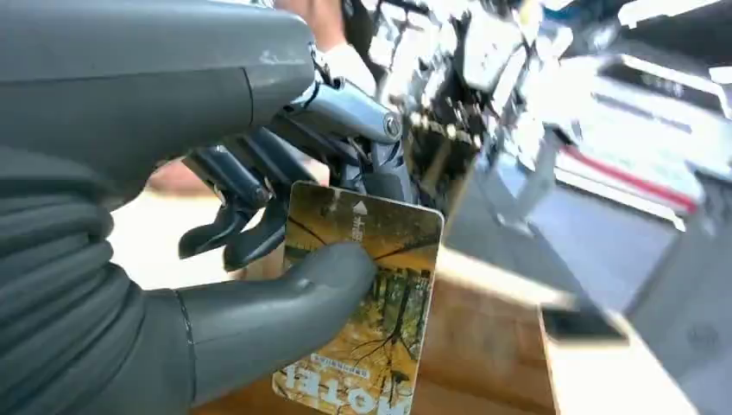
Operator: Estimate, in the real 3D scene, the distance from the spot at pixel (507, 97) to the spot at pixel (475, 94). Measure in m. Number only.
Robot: 0.17
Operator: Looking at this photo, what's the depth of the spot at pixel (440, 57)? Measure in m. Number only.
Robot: 1.76
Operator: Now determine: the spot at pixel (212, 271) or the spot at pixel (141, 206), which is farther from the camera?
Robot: spot at pixel (141, 206)
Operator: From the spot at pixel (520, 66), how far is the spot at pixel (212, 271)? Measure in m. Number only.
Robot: 1.80
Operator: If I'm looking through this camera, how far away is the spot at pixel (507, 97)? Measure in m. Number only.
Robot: 1.82
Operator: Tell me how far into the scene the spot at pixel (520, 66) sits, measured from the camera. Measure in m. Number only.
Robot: 1.76
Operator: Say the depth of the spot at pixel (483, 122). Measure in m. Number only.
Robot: 1.87
